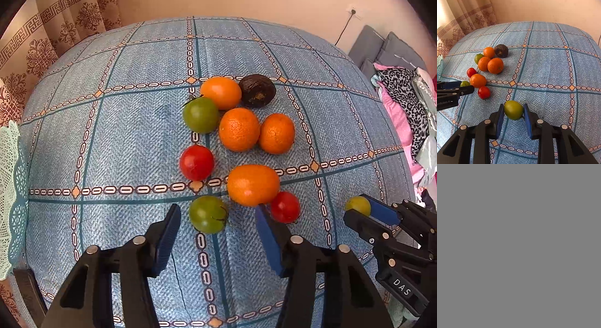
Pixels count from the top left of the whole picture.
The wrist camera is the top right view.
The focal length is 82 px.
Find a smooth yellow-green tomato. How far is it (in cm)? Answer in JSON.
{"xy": [514, 110], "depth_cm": 10.4}
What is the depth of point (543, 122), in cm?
7.1
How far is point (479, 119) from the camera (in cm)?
15.0
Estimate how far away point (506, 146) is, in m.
0.12
